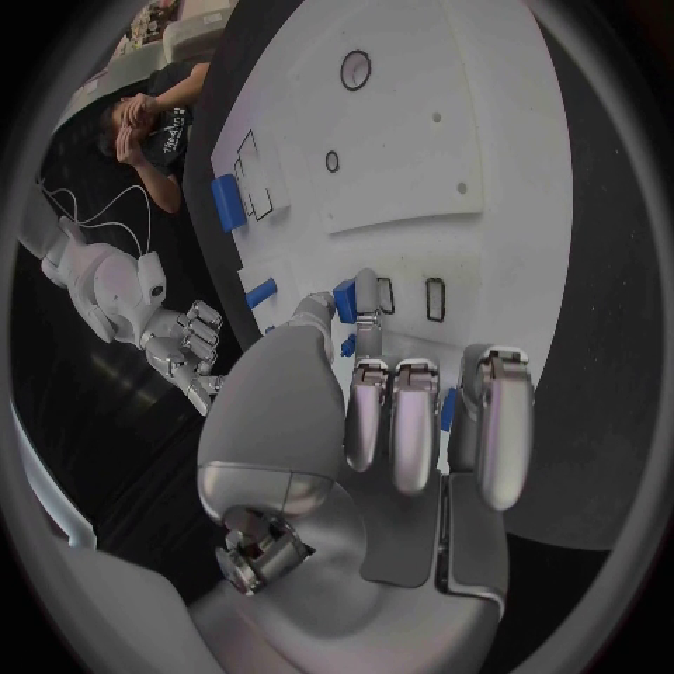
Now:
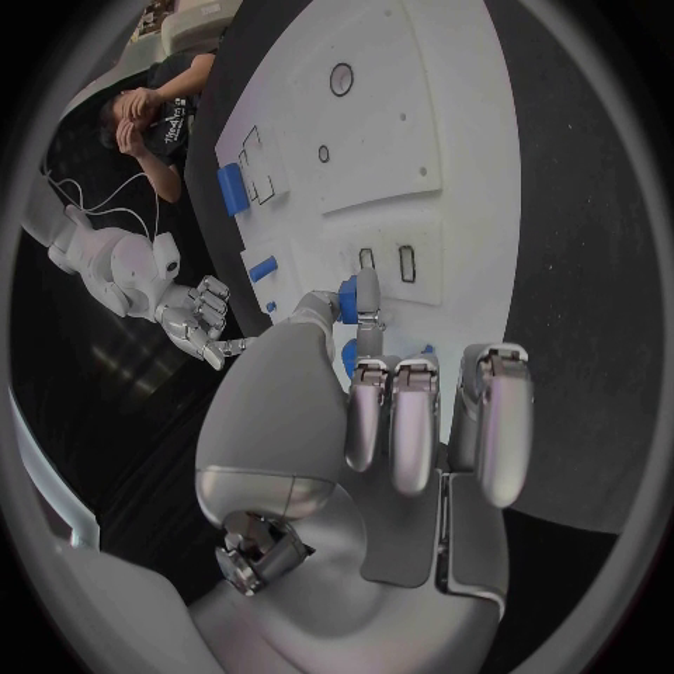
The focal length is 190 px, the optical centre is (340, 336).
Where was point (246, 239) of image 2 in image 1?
[244, 257]
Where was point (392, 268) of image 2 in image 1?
[416, 304]
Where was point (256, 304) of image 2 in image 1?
[255, 328]
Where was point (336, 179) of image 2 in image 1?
[347, 192]
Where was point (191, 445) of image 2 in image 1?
[190, 463]
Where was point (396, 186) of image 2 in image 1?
[426, 203]
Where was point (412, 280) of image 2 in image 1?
[439, 318]
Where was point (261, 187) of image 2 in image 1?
[258, 201]
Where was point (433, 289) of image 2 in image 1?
[464, 331]
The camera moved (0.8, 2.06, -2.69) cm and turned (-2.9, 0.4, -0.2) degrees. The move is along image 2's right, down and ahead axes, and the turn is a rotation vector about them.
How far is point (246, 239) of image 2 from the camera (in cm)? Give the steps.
Match in image 1: (244, 257)
Lens distortion: too large to triangulate
Estimated depth ≈ 29.9 cm
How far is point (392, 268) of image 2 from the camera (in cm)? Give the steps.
Match in image 1: (416, 304)
Lens distortion: too large to triangulate
Estimated depth ≈ 14.8 cm
